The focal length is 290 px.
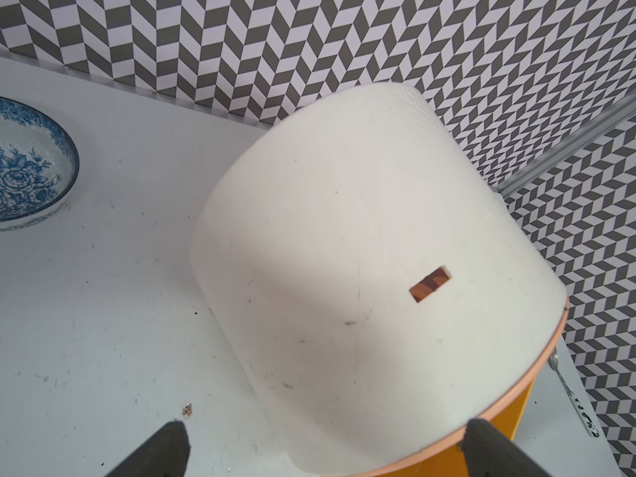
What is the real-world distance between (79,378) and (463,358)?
30.3 centimetres

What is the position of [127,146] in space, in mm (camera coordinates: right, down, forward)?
(-233, -104, 357)

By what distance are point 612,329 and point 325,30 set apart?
0.819 m

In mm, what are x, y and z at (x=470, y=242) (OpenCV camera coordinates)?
(79, 3, 153)

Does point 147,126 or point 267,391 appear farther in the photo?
point 147,126

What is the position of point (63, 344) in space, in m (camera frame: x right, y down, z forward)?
(-0.227, 0.089, 0.243)

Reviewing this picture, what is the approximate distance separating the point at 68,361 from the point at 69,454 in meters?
0.069

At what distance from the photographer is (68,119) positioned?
0.335 metres

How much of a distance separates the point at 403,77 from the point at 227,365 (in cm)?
48.0

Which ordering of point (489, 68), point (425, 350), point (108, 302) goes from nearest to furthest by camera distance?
point (425, 350) < point (108, 302) < point (489, 68)

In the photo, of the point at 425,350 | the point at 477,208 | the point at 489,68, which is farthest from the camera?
the point at 489,68

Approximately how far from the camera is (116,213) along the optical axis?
315 millimetres

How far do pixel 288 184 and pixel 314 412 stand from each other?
11.6cm

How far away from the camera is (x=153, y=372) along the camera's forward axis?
0.867 feet

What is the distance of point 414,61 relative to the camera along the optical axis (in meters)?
0.474

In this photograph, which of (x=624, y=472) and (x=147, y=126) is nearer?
(x=147, y=126)

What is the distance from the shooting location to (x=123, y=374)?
253 millimetres

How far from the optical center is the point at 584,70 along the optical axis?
1.828 feet

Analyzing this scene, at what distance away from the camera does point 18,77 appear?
1.078 feet

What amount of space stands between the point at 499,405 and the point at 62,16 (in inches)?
20.66

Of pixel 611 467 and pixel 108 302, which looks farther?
pixel 611 467

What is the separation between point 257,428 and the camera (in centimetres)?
28.4

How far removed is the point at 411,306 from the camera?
13.7 centimetres
